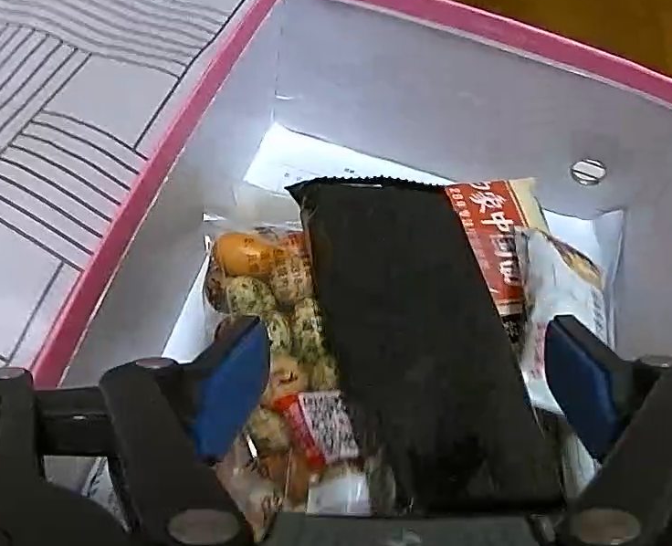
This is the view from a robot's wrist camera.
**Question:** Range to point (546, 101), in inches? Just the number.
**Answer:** 11.7

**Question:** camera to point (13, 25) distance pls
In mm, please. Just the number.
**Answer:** 366

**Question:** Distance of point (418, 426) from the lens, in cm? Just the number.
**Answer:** 16.6

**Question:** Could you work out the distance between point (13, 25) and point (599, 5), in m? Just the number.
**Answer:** 1.207

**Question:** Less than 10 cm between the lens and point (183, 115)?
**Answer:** No.

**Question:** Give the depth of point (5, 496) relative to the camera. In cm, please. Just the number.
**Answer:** 6.5

